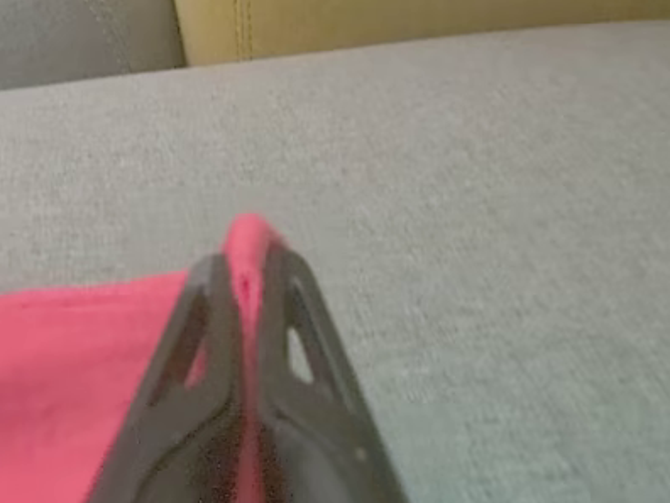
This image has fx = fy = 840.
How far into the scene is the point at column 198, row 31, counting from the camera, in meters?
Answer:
0.43 meters.
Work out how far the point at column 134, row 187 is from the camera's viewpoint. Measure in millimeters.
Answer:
233 millimeters.
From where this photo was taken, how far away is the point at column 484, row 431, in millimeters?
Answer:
182 millimeters.
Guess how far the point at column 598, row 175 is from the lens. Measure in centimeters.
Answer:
25 centimeters.
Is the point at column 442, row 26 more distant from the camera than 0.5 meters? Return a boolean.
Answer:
False
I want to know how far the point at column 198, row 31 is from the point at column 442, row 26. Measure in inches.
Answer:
5 inches.
